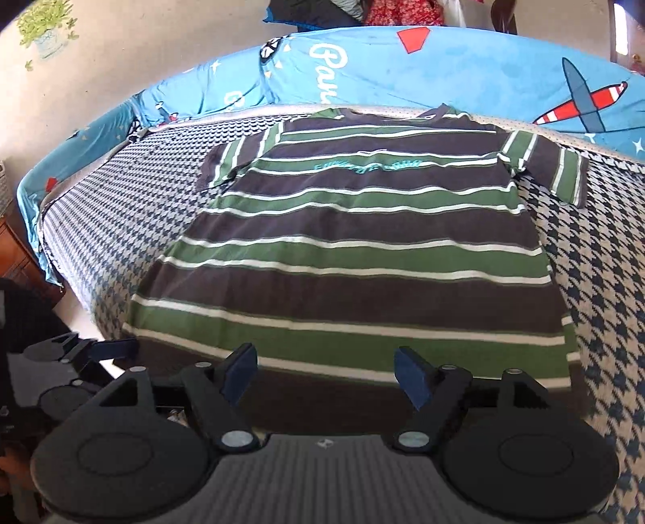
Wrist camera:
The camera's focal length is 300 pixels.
Prompt: The blue blanket located at column 442, row 71 closer than the striped T-shirt located at column 350, row 258?
Response: No

Prompt: Distance of the spot at pixel column 190, row 354 from the lens (centimeters)? Roughly is fine.
Response: About 22 centimeters

Prompt: How much distance separates the camera from the spot at pixel column 113, row 114 (centimeters)? Roughly is fine.
Response: About 79 centimeters

